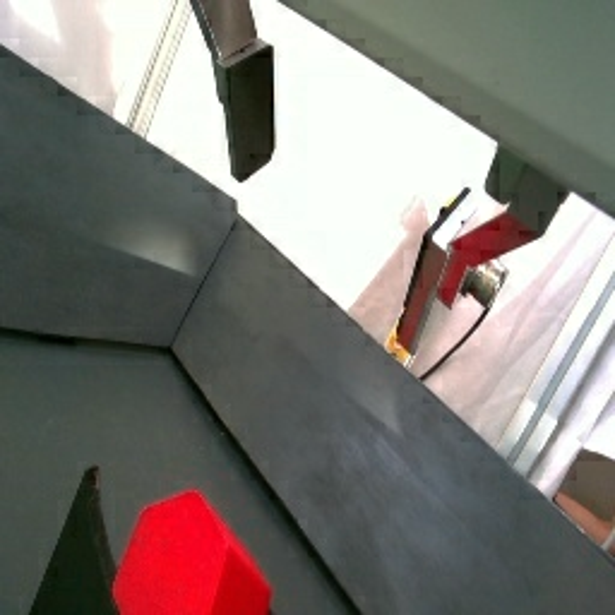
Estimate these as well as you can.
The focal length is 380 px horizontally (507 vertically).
| the spot at (25, 248) compared to the spot at (438, 229), nearer | the spot at (438, 229) |
| camera depth of the spot at (176, 51) | 90.6 centimetres |
| the spot at (68, 260) depth estimate | 38.2 centimetres |
| Distance (the spot at (176, 51), the spot at (438, 229)) | 98.1 centimetres |
| the spot at (464, 496) observed depth | 38.6 centimetres |
